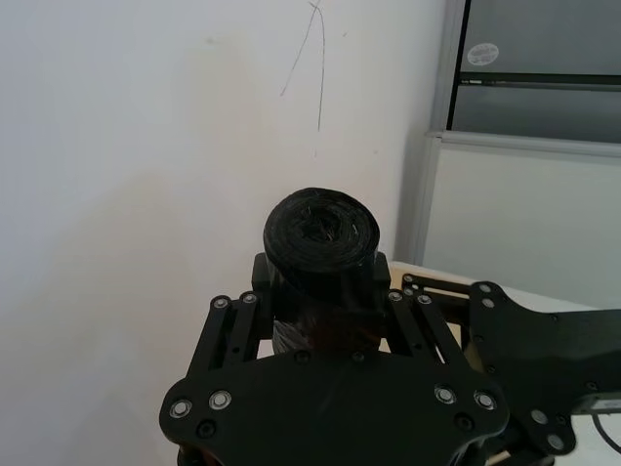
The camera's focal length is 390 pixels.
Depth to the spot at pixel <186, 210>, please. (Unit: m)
Around 0.258 m.
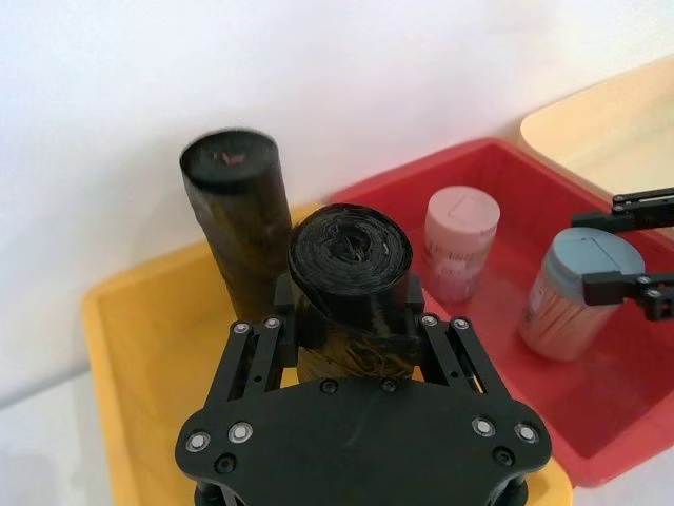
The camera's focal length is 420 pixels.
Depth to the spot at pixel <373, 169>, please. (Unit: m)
Around 0.343 m.
